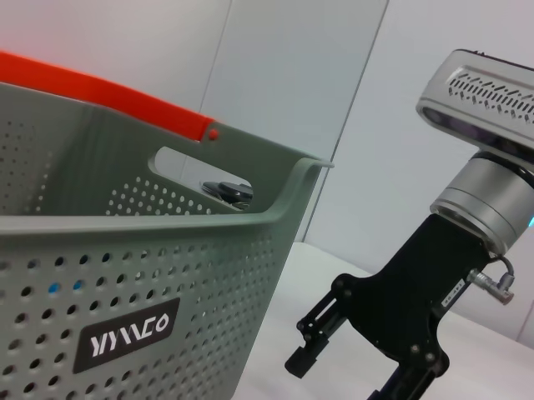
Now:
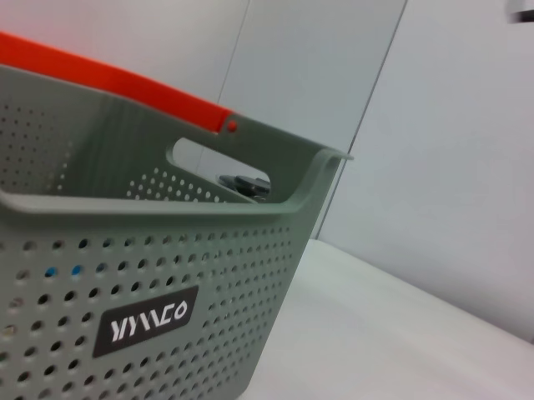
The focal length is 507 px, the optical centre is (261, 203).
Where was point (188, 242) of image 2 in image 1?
[167, 255]
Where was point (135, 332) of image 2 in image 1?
[116, 346]
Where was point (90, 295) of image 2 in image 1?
[68, 312]
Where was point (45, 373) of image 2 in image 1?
[25, 391]
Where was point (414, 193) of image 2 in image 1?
[397, 195]
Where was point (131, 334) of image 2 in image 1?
[112, 349]
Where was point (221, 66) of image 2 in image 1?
[202, 73]
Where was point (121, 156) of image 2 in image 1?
[103, 165]
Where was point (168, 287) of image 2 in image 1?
[149, 301]
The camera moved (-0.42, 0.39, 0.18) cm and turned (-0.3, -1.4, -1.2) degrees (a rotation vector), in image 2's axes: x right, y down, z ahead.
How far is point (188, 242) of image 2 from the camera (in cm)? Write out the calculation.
Same point in image 1: (167, 255)
Lens distortion: small
With the camera's turn undone = (167, 255) rotated by (0.3, 1.4, 1.2) degrees = (179, 250)
Parallax in x = 179 - 188 = -9 px, too small to triangulate
Estimated depth ~ 22.7 cm
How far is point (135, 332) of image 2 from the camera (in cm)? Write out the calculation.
Same point in image 1: (116, 346)
Lens distortion: small
With the camera's turn undone = (116, 346) rotated by (0.3, 1.4, 1.2) degrees = (127, 339)
Parallax in x = 127 - 135 = -8 px, too small to triangulate
Estimated depth ~ 22.1 cm
